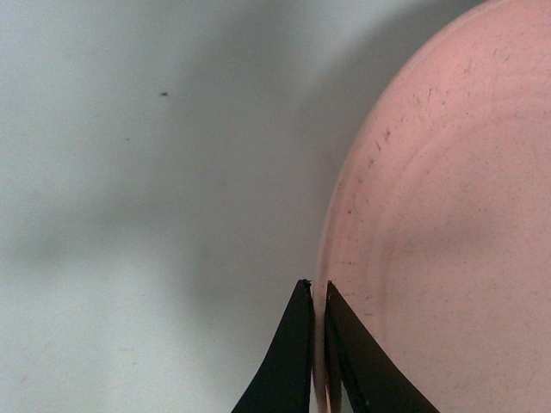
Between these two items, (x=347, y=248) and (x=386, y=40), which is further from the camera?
(x=386, y=40)

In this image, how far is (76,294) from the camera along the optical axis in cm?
11.9

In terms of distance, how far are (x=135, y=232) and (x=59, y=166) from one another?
34mm

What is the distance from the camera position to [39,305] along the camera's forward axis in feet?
0.383

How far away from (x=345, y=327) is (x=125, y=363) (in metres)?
0.087

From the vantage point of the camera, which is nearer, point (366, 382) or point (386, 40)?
point (366, 382)

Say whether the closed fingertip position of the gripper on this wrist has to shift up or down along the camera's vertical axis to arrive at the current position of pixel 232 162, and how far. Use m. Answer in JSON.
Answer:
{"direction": "up", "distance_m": 0.040}

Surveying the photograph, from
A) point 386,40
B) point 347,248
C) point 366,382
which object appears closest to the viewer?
point 366,382

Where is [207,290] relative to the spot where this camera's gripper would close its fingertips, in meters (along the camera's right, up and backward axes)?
(-0.034, -0.008, -0.026)

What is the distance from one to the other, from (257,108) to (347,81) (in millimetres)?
38

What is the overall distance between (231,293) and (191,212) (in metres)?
0.034

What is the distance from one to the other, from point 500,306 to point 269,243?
0.303 ft

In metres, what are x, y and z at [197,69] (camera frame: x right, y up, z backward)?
(-0.029, 0.053, -0.127)

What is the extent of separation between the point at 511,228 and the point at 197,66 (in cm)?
13.5

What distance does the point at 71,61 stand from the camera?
0.390ft

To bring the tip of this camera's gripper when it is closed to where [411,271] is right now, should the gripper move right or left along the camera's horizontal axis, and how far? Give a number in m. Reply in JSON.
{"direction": "right", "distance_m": 0.041}

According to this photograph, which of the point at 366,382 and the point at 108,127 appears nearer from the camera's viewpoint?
the point at 366,382

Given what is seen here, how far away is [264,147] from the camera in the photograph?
5.15 inches

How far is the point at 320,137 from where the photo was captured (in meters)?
0.134

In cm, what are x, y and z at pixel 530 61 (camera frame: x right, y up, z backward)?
(9.8, 5.8, -13.1)

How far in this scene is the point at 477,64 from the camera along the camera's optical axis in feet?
0.410

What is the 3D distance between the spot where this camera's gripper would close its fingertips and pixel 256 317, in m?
0.038

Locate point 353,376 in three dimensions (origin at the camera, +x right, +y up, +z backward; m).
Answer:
(0.015, -0.032, -0.066)

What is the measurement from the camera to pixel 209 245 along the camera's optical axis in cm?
12.7

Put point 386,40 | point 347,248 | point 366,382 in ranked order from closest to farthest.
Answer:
point 366,382 → point 347,248 → point 386,40

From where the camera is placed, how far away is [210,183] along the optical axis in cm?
12.7

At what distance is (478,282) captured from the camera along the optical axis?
0.425ft
